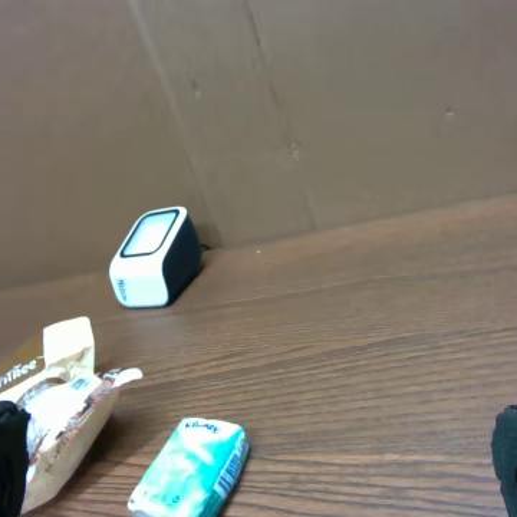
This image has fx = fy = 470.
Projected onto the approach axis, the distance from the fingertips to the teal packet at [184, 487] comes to 132 millimetres.
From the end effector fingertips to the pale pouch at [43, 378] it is 381 millimetres.
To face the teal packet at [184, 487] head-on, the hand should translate 55 millimetres to the left and 181 millimetres down.
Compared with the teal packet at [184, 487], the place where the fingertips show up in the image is higher.
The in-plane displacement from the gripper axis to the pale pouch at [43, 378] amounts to 203 millimetres to the left and 197 millimetres down.
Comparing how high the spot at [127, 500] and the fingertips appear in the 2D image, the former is lower.
